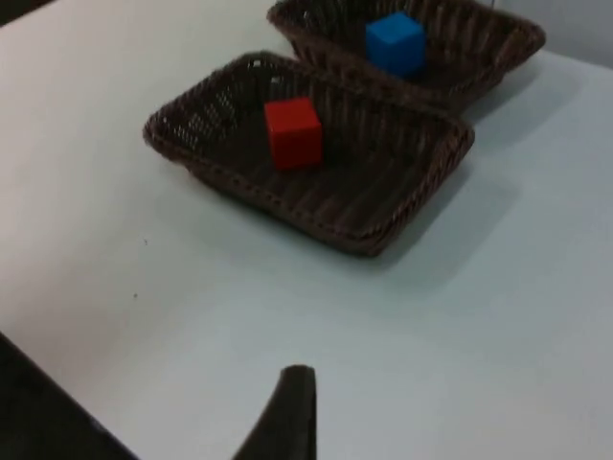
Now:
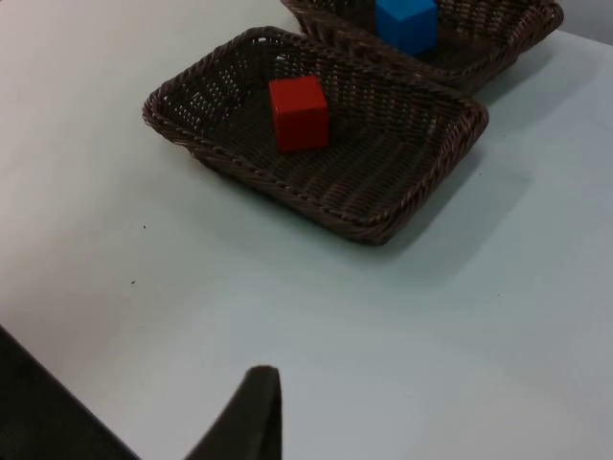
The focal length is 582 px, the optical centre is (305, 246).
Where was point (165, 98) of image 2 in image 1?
[164, 120]
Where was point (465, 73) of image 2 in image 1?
[451, 93]
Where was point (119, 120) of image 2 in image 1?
[119, 141]
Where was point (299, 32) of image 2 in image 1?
[292, 55]
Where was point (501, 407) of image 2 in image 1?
[491, 411]
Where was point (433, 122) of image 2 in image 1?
[422, 140]
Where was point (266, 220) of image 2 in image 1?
[263, 235]
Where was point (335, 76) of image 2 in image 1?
[328, 97]
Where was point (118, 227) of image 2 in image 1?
[119, 244]
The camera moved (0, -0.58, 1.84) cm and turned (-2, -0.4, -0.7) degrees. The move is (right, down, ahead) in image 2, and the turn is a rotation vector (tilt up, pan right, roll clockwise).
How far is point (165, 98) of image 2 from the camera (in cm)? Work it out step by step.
Match in image 1: (164, 120)
Lens distortion: small
Corrected for the turn = (164, 120) rotated by (2, 0.4, 0.7) degrees = (169, 97)
Shift in x = 169 - 165 = 4 px, too small to triangulate
Depth by eye ≈ 57.6 cm
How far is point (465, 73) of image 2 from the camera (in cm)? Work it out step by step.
Match in image 1: (451, 93)
Lens distortion: small
Corrected for the turn = (451, 93) rotated by (2, 0.4, 0.7) degrees = (459, 73)
Shift in x = 459 - 465 = -6 px, too small to triangulate
Depth by eye ≈ 54.9 cm
